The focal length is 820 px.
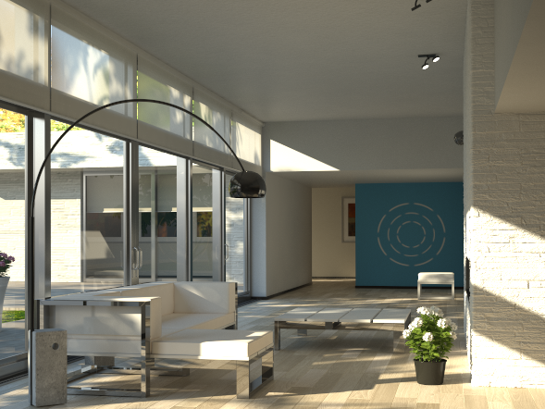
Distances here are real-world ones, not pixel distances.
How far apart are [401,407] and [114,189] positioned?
4.08 metres

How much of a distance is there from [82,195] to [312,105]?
5683 mm

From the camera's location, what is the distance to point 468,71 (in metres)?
6.48

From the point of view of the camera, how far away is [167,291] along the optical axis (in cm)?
745

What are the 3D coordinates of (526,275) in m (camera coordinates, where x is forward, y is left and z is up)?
(5.77, -1.79, -0.50)

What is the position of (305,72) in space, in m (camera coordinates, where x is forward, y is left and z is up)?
(9.92, -0.40, 1.58)

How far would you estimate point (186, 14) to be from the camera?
7345mm

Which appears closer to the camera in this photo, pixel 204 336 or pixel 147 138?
pixel 204 336

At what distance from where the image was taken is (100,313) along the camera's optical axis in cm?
563

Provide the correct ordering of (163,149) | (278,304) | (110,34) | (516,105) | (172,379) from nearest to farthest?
(516,105)
(172,379)
(110,34)
(163,149)
(278,304)

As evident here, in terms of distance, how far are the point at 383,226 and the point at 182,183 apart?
25.4ft

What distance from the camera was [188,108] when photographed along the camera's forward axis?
10207mm

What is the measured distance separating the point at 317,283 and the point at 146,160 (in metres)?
10.5

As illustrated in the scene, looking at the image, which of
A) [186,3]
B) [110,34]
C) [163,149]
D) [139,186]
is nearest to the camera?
[186,3]

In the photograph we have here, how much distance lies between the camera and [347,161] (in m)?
13.8

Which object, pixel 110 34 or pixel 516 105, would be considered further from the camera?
pixel 110 34

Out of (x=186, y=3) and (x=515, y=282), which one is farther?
(x=186, y=3)

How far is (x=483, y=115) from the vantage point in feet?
19.3

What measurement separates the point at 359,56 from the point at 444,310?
452cm

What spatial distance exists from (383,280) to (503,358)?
37.0 ft

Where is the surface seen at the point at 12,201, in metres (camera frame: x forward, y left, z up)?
(6.40, 2.02, 0.02)

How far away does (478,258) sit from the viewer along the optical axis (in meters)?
5.85

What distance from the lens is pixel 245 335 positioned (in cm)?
583
